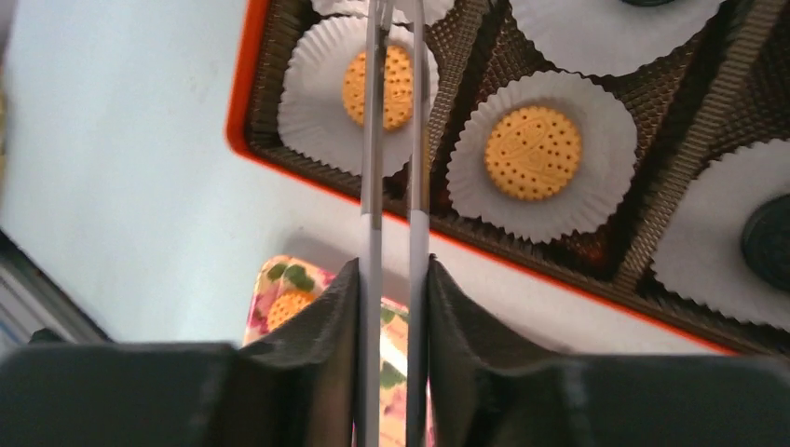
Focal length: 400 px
Going straight from the golden cookie at x=533, y=148 to the liner at x=574, y=211 covers 4 centimeters.
The golden cookie at x=533, y=148 is approximately 5 centimeters in width.
